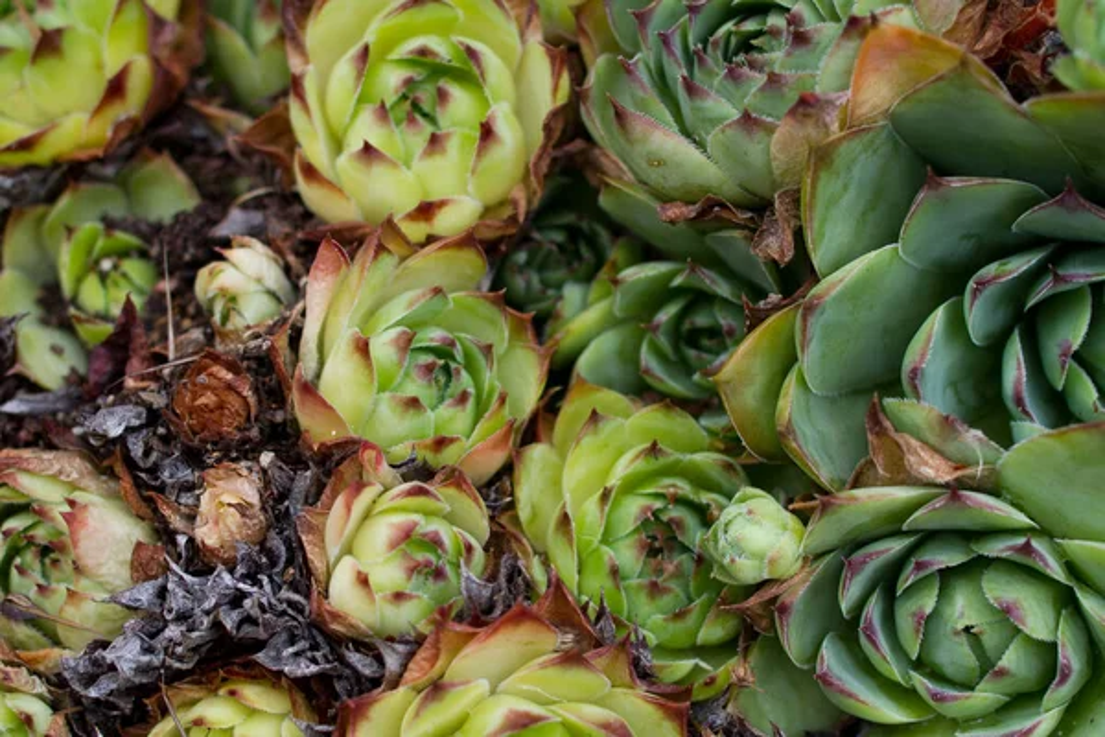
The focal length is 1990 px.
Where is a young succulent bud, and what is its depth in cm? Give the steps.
Pixel: (395, 546)
Opposite edges: (325, 620), (465, 476)
Size in the image = √((465 − 325)² + (620 − 476)²) = 201 px
True size ≈ 3.7 cm
Distance from the camera = focal length × true size / size in the image = 1990 × 3.7 / 201 = 36.6 cm
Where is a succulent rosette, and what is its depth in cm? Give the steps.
Pixel: (636, 526)
Opposite edges: (569, 389), (721, 688)
Size in the image = √((721 − 569)² + (688 − 389)²) = 335 px
True size ≈ 6.4 cm
Distance from the camera = focal length × true size / size in the image = 1990 × 6.4 / 335 = 38.0 cm
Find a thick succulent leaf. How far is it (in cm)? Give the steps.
Pixel: (980, 131)
Opposite edges: (903, 98), (1076, 172)
Size in the image = √((1076 − 903)² + (172 − 98)²) = 188 px
True size ≈ 3.3 cm
Distance from the camera = focal length × true size / size in the image = 1990 × 3.3 / 188 = 34.9 cm
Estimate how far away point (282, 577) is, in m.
0.376
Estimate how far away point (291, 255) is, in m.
0.421
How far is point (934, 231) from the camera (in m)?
0.358
